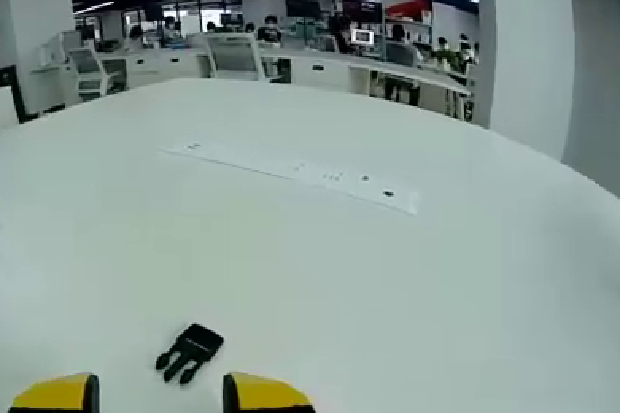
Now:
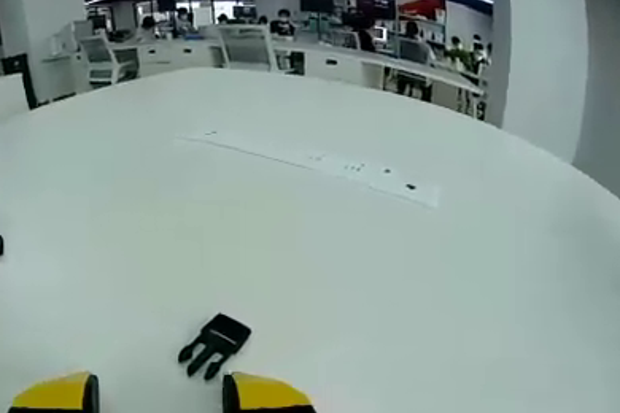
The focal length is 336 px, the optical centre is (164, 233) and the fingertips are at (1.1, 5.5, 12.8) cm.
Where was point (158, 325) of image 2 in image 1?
[142, 334]
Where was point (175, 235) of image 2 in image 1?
[157, 249]
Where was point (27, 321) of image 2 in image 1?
[19, 332]
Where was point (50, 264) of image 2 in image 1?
[40, 276]
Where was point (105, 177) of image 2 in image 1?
[92, 192]
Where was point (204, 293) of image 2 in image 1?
[185, 302]
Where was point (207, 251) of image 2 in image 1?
[187, 264]
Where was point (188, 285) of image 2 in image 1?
[171, 295]
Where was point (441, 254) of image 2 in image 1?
[418, 260]
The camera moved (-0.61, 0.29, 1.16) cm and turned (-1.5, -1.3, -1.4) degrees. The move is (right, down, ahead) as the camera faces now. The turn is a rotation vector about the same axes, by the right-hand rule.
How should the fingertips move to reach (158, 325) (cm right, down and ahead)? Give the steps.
In image 1: (142, 334)
Lens distortion: small
With the camera's turn undone = (142, 334) rotated by (1.5, 1.3, 1.4) degrees = (147, 324)
Parallax in x = 147 - 158 = -11 px
Pixels from centre = 147 - 164 = -17 px
Depth = (focal length * move right - pixels from centre * move ahead) / parallax = (336 * (-0.61) - (-17) * 1.16) / (-11) = (-204.96 - (-19.72)) / (-11) = -185.24 / (-11) = 16.8 cm
Right of the camera ~ -0.3 cm
Down from the camera ~ 4.8 cm
From the fingertips = (right, down, depth) - fingertips = (-0.3, 4.8, 16.8) - (1.1, 5.5, 12.8) = (-1.4, -0.7, 4.0) cm
Between the fingers? no
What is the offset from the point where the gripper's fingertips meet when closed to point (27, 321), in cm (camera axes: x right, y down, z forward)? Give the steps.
In image 1: (19, 332)
Lens distortion: too large to triangulate
Depth ~ 16.7 cm
Right of the camera ~ -7.4 cm
Down from the camera ~ 4.8 cm
From the fingertips = (right, down, depth) - fingertips = (-7.4, 4.8, 16.7) - (1.1, 5.5, 12.8) = (-8.5, -0.7, 3.9) cm
Between the fingers? no
